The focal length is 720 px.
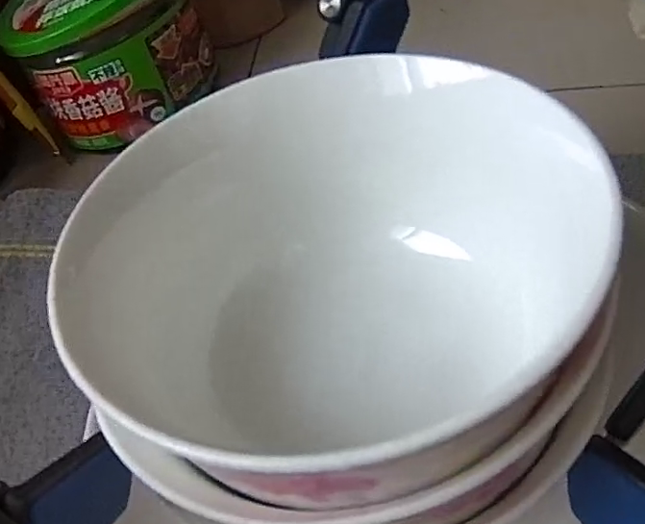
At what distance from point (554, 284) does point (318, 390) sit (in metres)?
0.052

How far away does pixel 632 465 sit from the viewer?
111 millimetres

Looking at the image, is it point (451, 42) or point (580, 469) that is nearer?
point (580, 469)

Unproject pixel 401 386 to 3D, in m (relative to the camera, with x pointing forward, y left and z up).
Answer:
(0.141, -0.016, -0.025)

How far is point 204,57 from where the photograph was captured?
1.171 feet

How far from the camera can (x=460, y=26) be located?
36.0 cm

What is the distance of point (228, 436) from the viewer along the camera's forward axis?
13.1cm

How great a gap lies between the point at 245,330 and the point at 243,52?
0.895 ft

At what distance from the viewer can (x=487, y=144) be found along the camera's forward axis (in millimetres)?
148

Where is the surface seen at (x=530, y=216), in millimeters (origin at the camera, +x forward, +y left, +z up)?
(143, -43, 9)

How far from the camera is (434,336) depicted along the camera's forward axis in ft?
0.485

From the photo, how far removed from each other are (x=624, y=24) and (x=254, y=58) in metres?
0.201

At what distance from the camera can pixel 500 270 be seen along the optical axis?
0.151 meters

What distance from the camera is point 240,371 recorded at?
0.479 ft

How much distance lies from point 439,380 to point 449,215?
3.8 cm

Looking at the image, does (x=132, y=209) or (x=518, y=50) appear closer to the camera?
(x=132, y=209)

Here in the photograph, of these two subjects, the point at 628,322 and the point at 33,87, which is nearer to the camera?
the point at 628,322

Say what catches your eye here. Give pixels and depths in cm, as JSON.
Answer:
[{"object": "green-lidded jar", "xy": [108, 40], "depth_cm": 30.9}]
